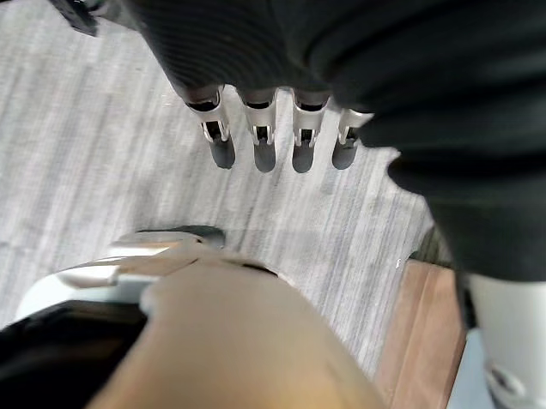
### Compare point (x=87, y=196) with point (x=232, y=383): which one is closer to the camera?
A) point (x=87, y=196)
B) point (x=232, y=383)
B

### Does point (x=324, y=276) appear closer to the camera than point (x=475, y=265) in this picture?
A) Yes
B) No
B

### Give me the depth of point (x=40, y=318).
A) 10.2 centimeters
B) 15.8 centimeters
A

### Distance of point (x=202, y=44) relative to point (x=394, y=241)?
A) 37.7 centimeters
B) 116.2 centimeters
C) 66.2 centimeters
C

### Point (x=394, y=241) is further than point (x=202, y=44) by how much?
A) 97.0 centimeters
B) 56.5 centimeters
B

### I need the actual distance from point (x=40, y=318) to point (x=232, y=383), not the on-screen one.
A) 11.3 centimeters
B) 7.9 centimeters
B

